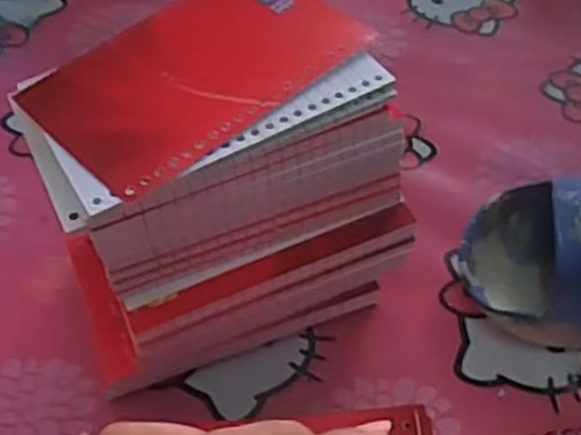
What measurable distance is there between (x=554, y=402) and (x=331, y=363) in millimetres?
101

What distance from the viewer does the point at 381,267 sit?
1.201 feet

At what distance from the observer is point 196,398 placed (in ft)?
1.191

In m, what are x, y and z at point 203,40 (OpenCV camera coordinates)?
(-0.037, -0.076, 0.338)

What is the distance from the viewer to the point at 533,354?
0.369 m

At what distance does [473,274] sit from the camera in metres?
0.377

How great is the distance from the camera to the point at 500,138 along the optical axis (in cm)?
45.1

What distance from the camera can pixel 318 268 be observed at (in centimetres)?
34.9

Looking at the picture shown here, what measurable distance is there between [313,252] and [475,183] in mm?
129

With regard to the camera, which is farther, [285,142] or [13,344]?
[13,344]

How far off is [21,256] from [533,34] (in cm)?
33.4

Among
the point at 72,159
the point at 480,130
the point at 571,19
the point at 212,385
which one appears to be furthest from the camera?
the point at 571,19

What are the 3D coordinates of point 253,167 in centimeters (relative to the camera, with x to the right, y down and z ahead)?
(-1.4, -1.9, 30.7)

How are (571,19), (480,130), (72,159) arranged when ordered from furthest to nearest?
(571,19), (480,130), (72,159)

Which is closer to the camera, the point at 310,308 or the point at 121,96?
the point at 121,96

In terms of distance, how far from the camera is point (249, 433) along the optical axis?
0.773ft

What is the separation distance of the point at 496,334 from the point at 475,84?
0.171 m

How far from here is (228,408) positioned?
0.361m

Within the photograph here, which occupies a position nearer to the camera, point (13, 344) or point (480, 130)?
point (13, 344)

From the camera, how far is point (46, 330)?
384 mm

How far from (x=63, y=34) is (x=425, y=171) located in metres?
0.252

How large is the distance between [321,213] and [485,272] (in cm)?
9.2

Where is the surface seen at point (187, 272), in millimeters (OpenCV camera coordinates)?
(-43, 23, 339)
